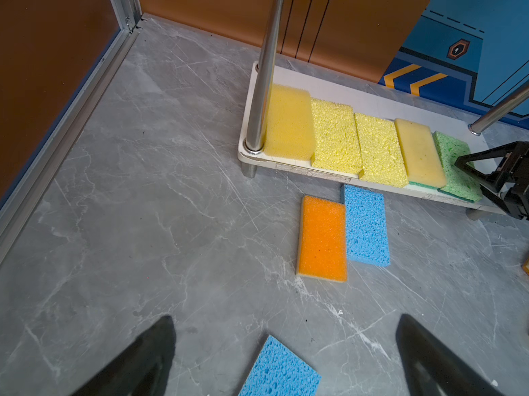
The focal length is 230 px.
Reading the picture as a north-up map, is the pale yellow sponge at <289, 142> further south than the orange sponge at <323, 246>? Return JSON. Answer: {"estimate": "no"}
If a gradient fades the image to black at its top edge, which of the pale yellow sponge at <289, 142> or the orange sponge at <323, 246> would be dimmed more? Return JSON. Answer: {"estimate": "the pale yellow sponge"}
